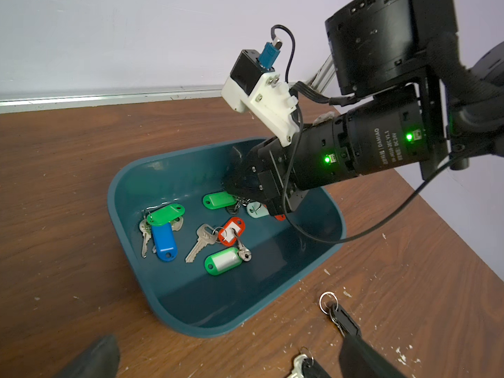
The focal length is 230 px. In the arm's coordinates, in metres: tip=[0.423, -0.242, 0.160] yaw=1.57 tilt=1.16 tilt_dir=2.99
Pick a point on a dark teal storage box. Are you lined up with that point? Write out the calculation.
Dark teal storage box: at (201, 304)
Going straight down, the gripper lands at: (169, 373)
Gap right in the picture ≈ 0.025 m
Gap up in the picture ≈ 0.057 m
Picture right, in the arm's axes = (cos(yaw), sin(yaw)) = (cos(1.57), sin(1.57)) = (0.001, 1.000)
Picture up, in the arm's axes = (-sin(yaw), cos(yaw)) = (-1.000, 0.001)
Move = gap right · picture right + gap up · picture up = 0.025 · (0.001, 1.000) + 0.057 · (-1.000, 0.001) = (-0.057, 0.025) m
Target = tip + move = (0.423, -0.242) + (-0.057, 0.025) = (0.366, -0.217) m
Length of the move = √((-0.057)² + 0.025²) = 0.062 m
Lined up (within 0.02 m)? 0.062 ≥ 0.02, so no
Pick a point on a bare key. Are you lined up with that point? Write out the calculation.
Bare key: at (206, 237)
Going straight down, the gripper lands at: (169, 373)
Gap right in the picture ≈ 0.026 m
Gap up in the picture ≈ 0.129 m
Picture right, in the arm's axes = (cos(yaw), sin(yaw)) = (cos(1.57), sin(1.57)) = (0.001, 1.000)
Picture up, in the arm's axes = (-sin(yaw), cos(yaw)) = (-1.000, 0.001)
Move = gap right · picture right + gap up · picture up = 0.026 · (0.001, 1.000) + 0.129 · (-1.000, 0.001) = (-0.129, 0.026) m
Target = tip + move = (0.423, -0.242) + (-0.129, 0.026) = (0.294, -0.216) m
Length of the move = √((-0.129)² + 0.026²) = 0.132 m
Lined up (within 0.02 m)? 0.132 ≥ 0.02, so no
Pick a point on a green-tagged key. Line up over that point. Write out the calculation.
Green-tagged key: at (172, 211)
Going straight down, the gripper lands at: (169, 373)
Gap right in the picture ≈ -0.020 m
Gap up in the picture ≈ 0.148 m
Picture right, in the arm's axes = (cos(yaw), sin(yaw)) = (cos(1.57), sin(1.57)) = (0.001, 1.000)
Picture up, in the arm's axes = (-sin(yaw), cos(yaw)) = (-1.000, 0.001)
Move = gap right · picture right + gap up · picture up = -0.020 · (0.001, 1.000) + 0.148 · (-1.000, 0.001) = (-0.148, -0.020) m
Target = tip + move = (0.423, -0.242) + (-0.148, -0.020) = (0.275, -0.262) m
Length of the move = √((-0.148)² + (-0.020)²) = 0.149 m
Lined up before moving (within 0.02 m)? 0.149 ≥ 0.02, so no
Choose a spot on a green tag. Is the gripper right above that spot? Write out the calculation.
Green tag: at (222, 260)
Going straight down, the gripper lands at: (169, 373)
Gap right in the picture ≈ 0.045 m
Gap up in the picture ≈ 0.101 m
Picture right, in the arm's axes = (cos(yaw), sin(yaw)) = (cos(1.57), sin(1.57)) = (0.001, 1.000)
Picture up, in the arm's axes = (-sin(yaw), cos(yaw)) = (-1.000, 0.001)
Move = gap right · picture right + gap up · picture up = 0.045 · (0.001, 1.000) + 0.101 · (-1.000, 0.001) = (-0.101, 0.045) m
Target = tip + move = (0.423, -0.242) + (-0.101, 0.045) = (0.322, -0.197) m
Length of the move = √((-0.101)² + 0.045²) = 0.111 m
Lined up (within 0.02 m)? 0.111 ≥ 0.02, so no
